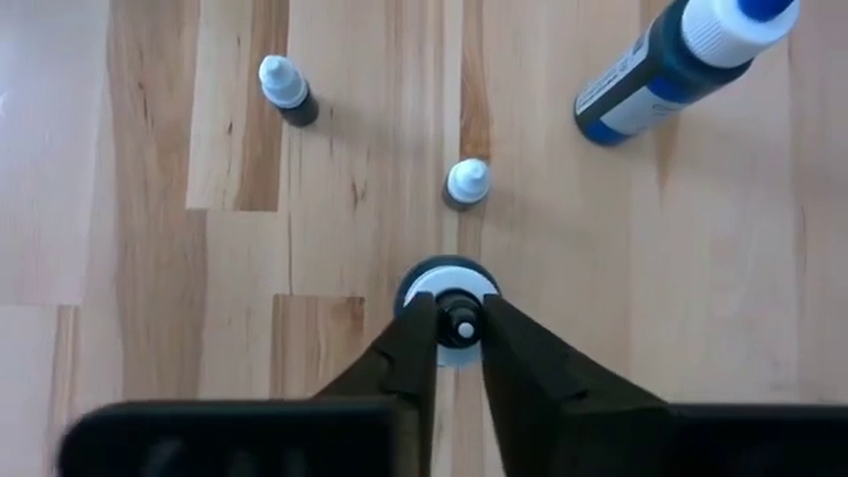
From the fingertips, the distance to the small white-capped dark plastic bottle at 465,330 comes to 1.2 centimeters.
